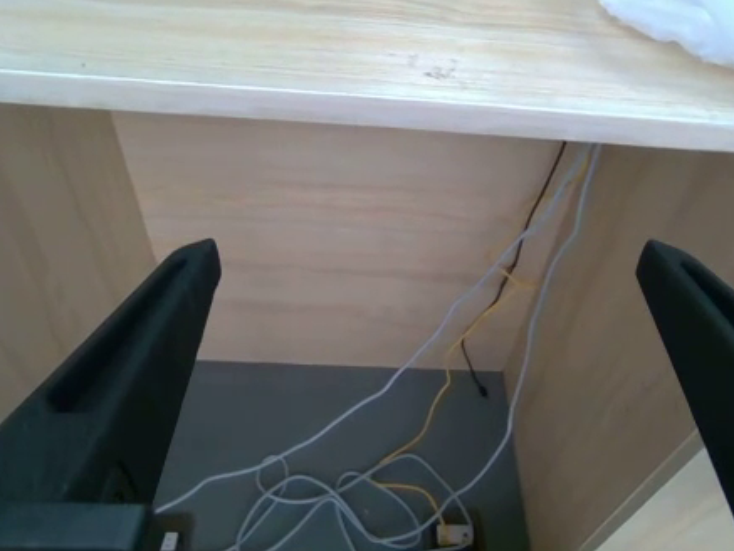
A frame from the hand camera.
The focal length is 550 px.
Estimate the camera's range to the spot at x=367, y=185.

roughly 943 mm

Estimate the camera's range to the spot at x=452, y=289.

roughly 1119 mm

Estimate the camera's range to the counter near x=192, y=42.

roughly 311 mm

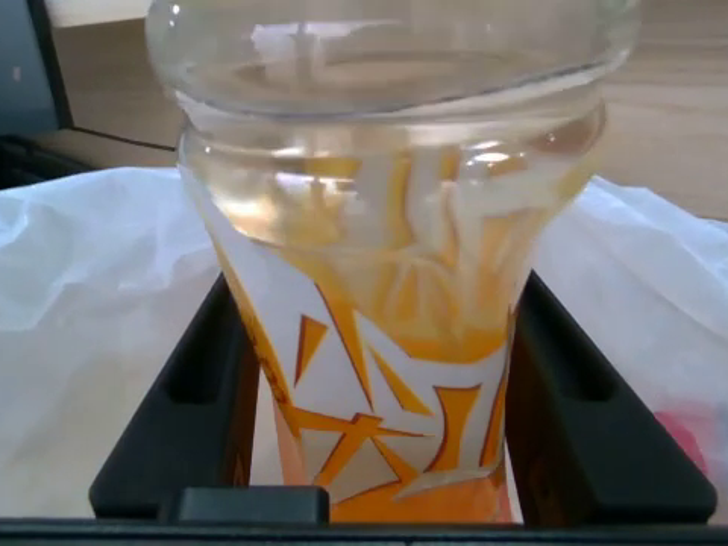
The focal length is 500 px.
Estimate the camera's range to the bag near x=20, y=288.

roughly 114 mm

Estimate the camera's range to the spot at x=11, y=90.

roughly 306 mm

Estimate the camera's range to the spot at x=187, y=475.

roughly 68 mm

